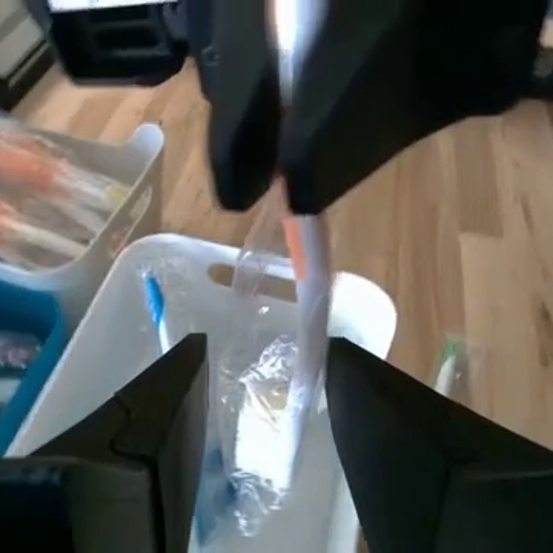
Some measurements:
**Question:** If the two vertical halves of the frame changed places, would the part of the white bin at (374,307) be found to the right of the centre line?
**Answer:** no

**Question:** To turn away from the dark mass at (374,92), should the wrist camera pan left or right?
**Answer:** left

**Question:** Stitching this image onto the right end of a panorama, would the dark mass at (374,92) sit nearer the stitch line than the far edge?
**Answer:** no

